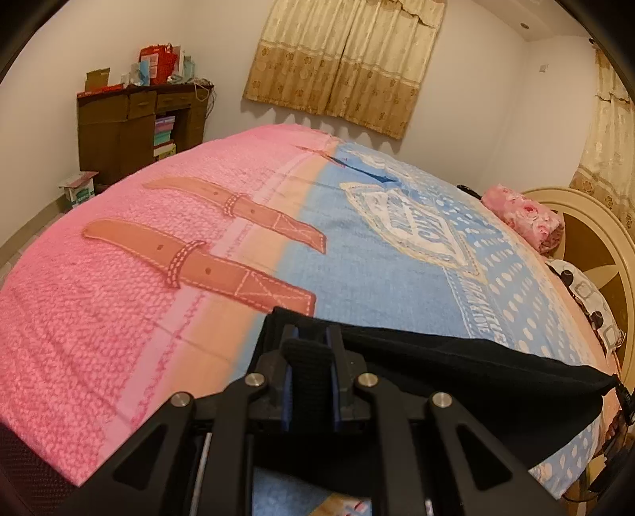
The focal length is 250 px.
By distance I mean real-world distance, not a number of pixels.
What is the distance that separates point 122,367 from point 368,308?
9.14 inches

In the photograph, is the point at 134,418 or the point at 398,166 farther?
the point at 398,166

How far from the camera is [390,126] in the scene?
189.1cm

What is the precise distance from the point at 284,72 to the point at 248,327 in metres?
2.25

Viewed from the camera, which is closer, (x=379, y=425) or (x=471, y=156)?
(x=379, y=425)

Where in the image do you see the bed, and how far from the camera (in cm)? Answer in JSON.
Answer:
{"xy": [118, 277], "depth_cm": 16.0}

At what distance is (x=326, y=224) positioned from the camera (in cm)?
35.2

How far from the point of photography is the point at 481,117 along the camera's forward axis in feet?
5.54

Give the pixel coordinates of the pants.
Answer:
[456, 357]

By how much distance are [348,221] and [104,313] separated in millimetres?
349

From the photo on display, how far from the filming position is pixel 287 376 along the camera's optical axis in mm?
77

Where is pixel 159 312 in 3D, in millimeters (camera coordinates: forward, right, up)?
(158, -124, -41)

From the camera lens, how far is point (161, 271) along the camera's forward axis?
0.18 m

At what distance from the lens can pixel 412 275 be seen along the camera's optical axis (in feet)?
1.09

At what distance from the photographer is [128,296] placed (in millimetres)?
154

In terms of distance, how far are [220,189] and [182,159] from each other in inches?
6.09

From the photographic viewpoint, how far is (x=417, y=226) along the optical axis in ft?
1.59

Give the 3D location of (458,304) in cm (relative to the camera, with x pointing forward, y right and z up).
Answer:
(31.1, 20.7, -6.6)

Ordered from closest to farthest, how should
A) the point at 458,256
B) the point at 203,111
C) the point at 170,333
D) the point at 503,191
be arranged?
1. the point at 170,333
2. the point at 458,256
3. the point at 503,191
4. the point at 203,111
